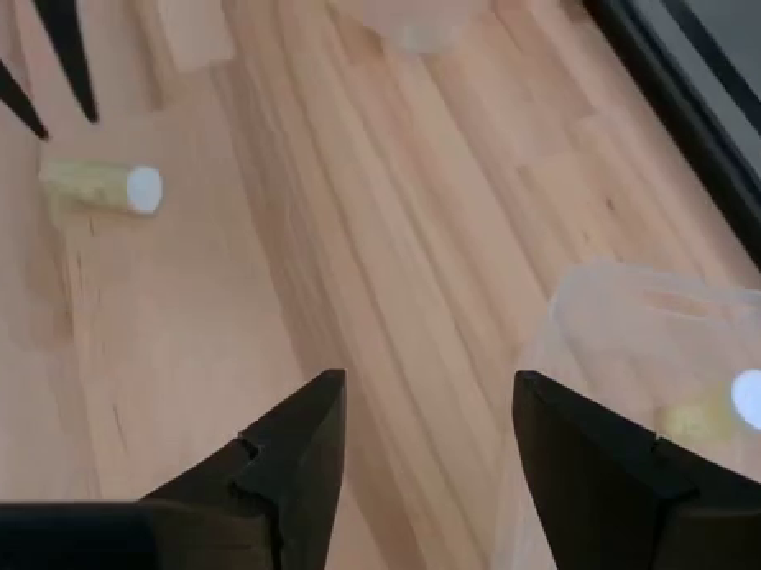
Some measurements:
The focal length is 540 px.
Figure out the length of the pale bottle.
7 centimeters
